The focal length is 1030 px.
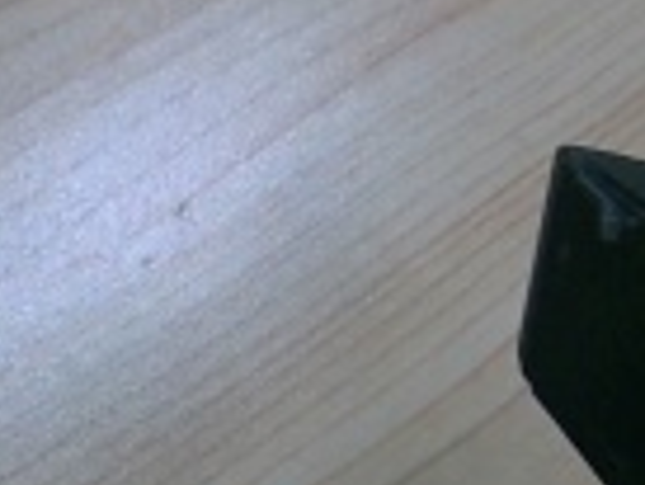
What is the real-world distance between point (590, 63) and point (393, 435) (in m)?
0.077

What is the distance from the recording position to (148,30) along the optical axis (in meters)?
0.150

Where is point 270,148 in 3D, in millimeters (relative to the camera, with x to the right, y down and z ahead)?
(-8, -14, 149)

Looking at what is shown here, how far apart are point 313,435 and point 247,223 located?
0.030 meters

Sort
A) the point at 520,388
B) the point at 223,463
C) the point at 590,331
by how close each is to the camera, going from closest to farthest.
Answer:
the point at 590,331 < the point at 223,463 < the point at 520,388

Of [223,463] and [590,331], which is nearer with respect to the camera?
[590,331]

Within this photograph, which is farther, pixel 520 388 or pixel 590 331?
pixel 520 388

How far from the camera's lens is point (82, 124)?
138 mm

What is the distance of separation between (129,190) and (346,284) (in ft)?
0.105

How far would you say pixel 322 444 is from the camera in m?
0.132

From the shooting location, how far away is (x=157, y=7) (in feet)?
0.499

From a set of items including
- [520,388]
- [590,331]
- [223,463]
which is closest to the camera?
[590,331]

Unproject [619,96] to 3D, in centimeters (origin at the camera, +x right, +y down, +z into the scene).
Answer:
(4.6, -2.4, 17.9)

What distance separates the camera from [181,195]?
0.458 feet

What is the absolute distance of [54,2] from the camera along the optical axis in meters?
0.145

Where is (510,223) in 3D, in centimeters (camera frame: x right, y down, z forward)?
(2.6, -0.3, 15.9)

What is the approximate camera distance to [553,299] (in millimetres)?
106

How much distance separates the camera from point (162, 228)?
0.447 feet

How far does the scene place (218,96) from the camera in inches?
5.87

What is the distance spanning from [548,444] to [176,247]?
55 millimetres

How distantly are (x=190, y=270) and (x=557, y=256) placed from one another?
0.162 feet
